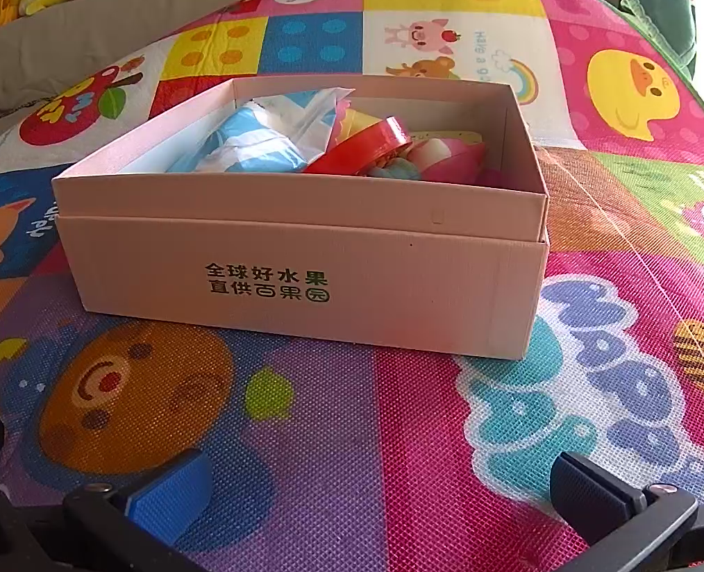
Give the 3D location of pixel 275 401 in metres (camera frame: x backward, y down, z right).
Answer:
(-0.176, 0.040, -0.027)

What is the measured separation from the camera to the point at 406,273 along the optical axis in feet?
0.574

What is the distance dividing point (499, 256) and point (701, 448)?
0.100 meters

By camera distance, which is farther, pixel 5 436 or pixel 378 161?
pixel 378 161

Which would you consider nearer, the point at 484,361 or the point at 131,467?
the point at 131,467

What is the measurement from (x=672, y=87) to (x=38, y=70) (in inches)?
56.74

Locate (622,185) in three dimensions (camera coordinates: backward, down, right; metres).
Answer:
(-0.350, -0.080, 0.203)

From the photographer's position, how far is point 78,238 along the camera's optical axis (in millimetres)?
197

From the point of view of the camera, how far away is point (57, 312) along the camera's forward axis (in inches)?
8.89

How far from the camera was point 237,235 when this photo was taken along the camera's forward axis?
0.180 m

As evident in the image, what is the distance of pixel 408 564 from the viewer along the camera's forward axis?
122mm

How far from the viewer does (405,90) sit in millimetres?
323

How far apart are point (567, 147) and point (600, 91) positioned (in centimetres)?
10.6

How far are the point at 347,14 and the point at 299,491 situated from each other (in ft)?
1.602

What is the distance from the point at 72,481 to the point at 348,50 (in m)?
0.444

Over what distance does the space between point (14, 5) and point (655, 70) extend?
1653mm

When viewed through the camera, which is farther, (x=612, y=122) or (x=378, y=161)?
(x=612, y=122)

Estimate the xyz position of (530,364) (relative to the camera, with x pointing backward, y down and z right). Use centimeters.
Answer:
(-18.6, 2.9, 6.8)

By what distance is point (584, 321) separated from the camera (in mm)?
206

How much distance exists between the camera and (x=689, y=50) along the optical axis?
42.96 inches

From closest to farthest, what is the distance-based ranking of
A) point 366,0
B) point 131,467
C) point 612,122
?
1. point 131,467
2. point 612,122
3. point 366,0

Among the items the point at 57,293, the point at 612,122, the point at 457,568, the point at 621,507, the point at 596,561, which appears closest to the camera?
the point at 596,561

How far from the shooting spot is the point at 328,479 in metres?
0.148
